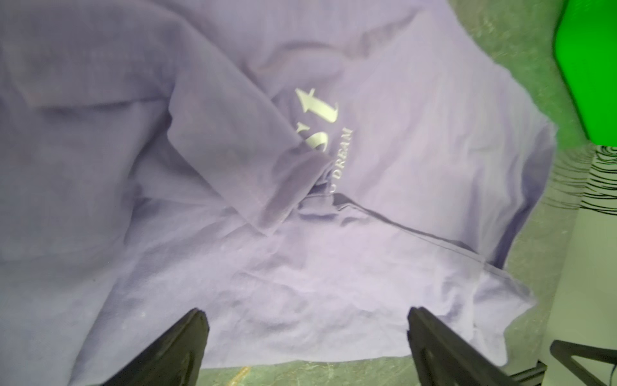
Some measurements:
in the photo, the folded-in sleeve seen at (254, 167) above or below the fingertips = above
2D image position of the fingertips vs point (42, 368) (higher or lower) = higher
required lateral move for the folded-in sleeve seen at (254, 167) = left
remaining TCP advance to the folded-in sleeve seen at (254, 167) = 93 millimeters
